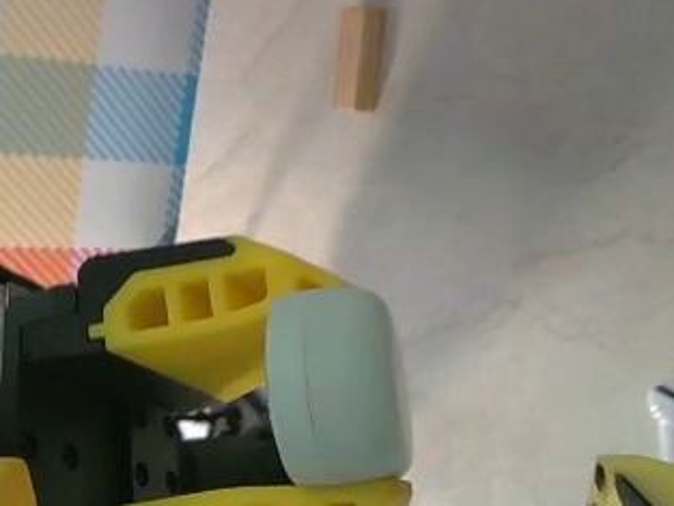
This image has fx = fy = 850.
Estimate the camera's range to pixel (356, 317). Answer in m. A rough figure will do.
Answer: The depth is 0.18 metres.
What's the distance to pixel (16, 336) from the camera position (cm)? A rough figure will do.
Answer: Roughly 20 centimetres.
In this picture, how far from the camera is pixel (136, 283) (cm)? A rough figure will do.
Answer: Estimated at 20 centimetres.
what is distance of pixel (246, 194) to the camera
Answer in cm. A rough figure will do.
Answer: Close to 63 centimetres.
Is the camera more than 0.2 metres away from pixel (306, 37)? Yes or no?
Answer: yes
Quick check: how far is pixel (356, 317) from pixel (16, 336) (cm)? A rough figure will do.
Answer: roughly 9 centimetres
